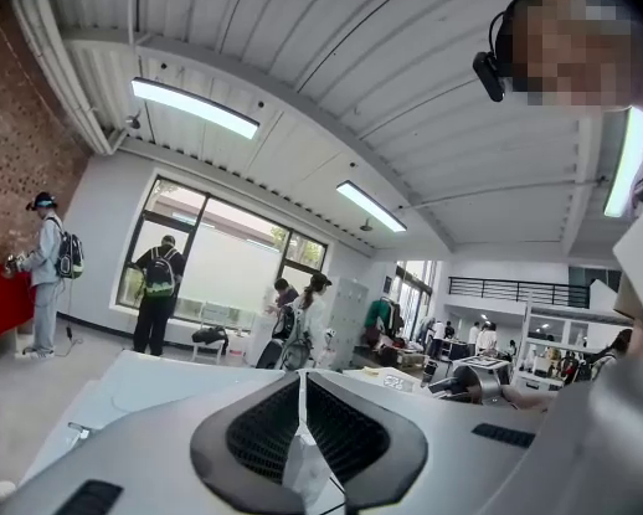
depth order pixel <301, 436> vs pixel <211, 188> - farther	pixel <211, 188>
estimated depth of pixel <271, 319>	2.82 meters
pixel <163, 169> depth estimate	2.32 meters
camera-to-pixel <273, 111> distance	1.63 meters
